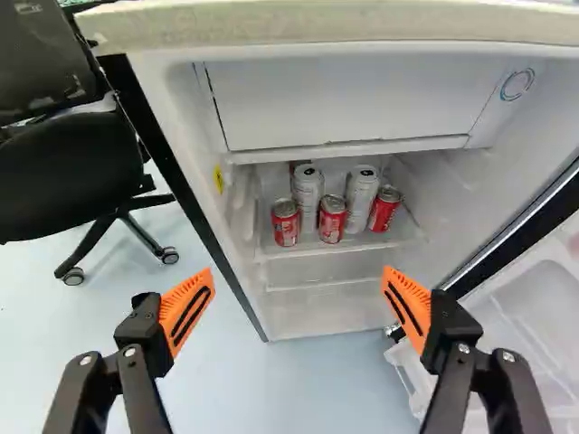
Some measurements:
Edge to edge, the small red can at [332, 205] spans 5.1 centimetres.
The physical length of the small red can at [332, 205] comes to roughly 10.5 centimetres.
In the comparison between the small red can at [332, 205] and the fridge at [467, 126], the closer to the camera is the fridge.
